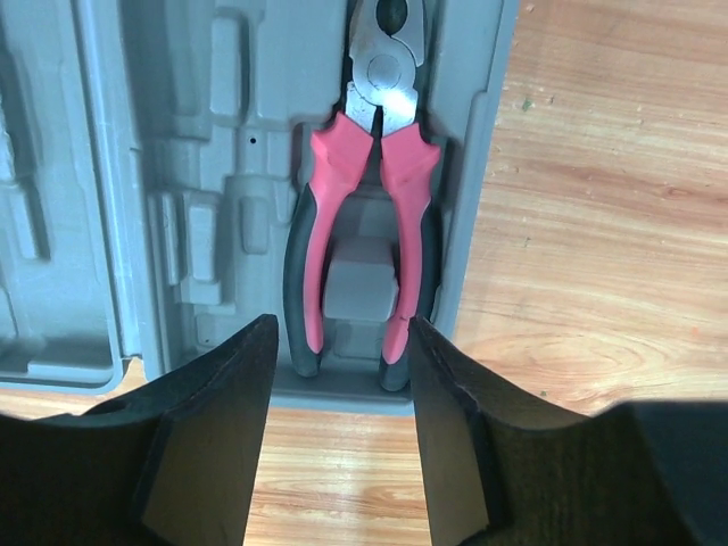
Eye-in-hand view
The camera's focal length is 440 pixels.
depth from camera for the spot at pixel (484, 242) 19.0 cm
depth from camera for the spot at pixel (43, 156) 16.6 cm
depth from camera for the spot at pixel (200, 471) 8.0 cm
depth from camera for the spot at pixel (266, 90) 14.7 cm
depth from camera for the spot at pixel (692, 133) 17.4 cm
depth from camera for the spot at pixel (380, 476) 24.3 cm
